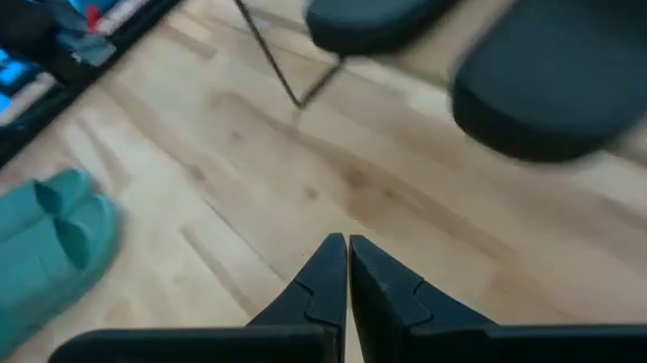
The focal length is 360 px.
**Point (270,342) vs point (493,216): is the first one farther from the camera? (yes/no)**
No.

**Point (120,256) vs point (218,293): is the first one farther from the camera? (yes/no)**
Yes.

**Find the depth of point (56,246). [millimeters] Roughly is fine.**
398 mm.

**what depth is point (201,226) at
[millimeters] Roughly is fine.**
406 mm.

